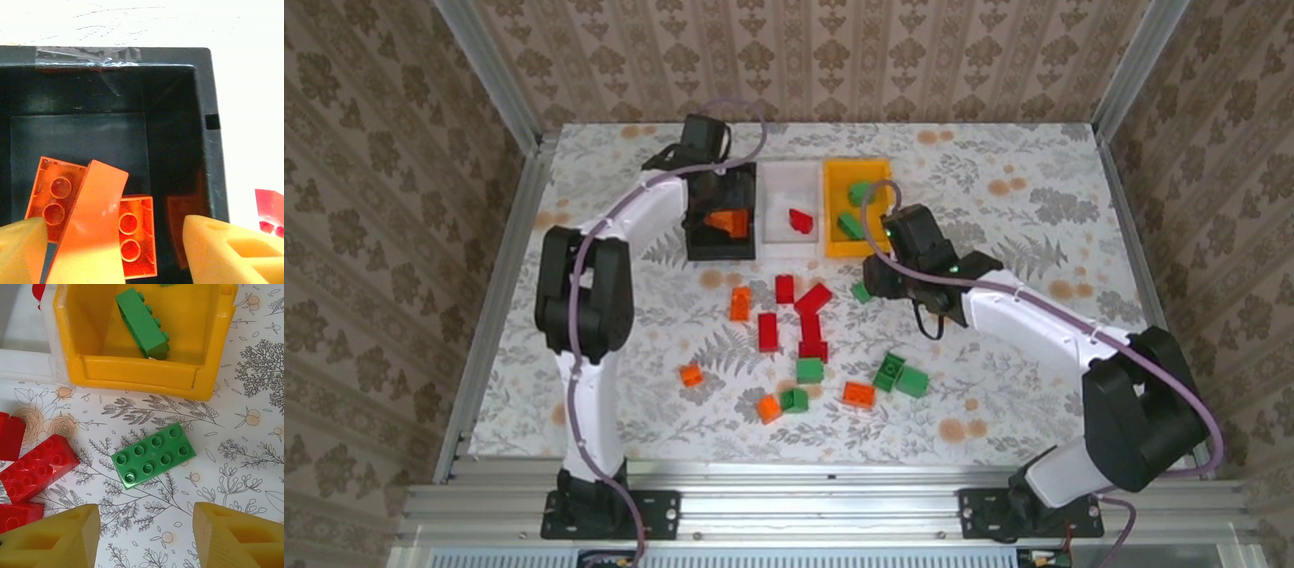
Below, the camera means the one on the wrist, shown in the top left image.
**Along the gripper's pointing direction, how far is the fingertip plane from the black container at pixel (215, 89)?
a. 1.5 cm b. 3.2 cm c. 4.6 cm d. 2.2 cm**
b

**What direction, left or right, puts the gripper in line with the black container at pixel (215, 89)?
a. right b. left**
a

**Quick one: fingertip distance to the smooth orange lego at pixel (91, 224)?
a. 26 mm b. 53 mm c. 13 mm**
c

